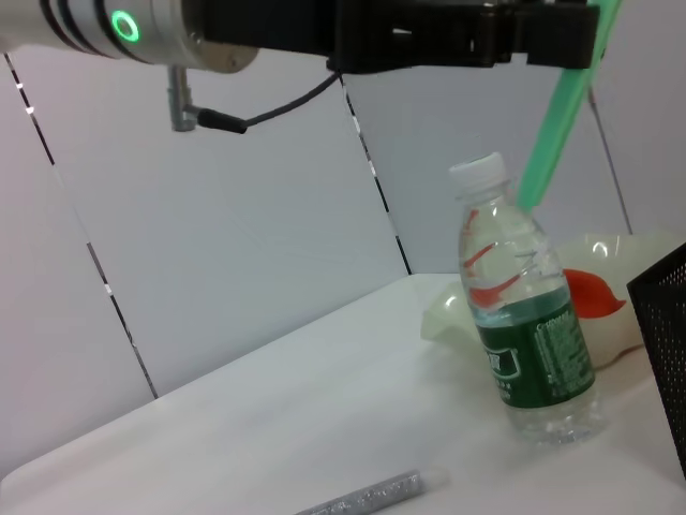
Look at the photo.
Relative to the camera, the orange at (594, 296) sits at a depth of 474 millimeters.
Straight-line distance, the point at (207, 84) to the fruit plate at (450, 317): 491 millimeters.
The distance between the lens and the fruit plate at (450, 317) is 567 millimeters.
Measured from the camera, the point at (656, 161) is 573 millimeters away.
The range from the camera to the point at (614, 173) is 614 millimeters.
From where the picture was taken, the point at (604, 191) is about 631 millimeters away.
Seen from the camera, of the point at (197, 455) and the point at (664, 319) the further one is the point at (197, 455).
